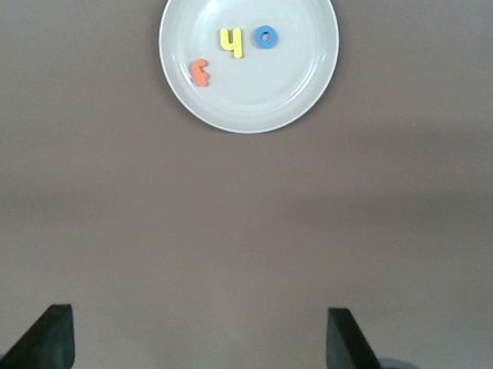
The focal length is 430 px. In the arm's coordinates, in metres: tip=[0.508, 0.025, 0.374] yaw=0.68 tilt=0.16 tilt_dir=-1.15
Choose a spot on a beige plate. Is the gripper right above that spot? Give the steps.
Beige plate: pixel (292, 102)
Going straight down, the gripper lands at: (233, 128)
Offset right in the picture ≈ 0.069 m
Offset up in the picture ≈ 0.030 m
Picture right, in the arm's axes = (cos(yaw), sin(yaw)) = (cos(0.68), sin(0.68)) = (0.778, 0.629)
Picture up, in the arm's axes = (-sin(yaw), cos(yaw)) = (-0.629, 0.778)
Move = offset right × picture right + offset up × picture up = 0.069 × (0.778, 0.629) + 0.030 × (-0.629, 0.778) = (0.035, 0.067) m
Goal = tip + move = (0.508, 0.025) + (0.035, 0.067) = (0.543, 0.092) m
Length of the move = √(0.035² + 0.067²) = 0.076 m
Lined up (within 0.02 m)? 0.076 ≥ 0.02, so no
